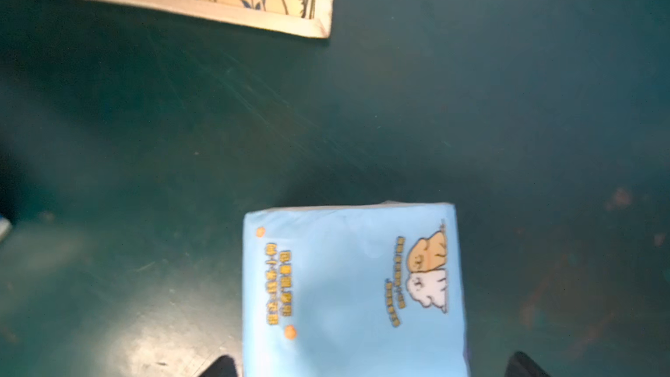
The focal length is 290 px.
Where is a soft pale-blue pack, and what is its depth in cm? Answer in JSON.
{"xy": [354, 323], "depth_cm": 11.8}
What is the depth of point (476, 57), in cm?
21.1
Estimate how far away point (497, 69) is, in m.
0.213
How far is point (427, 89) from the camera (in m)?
0.204
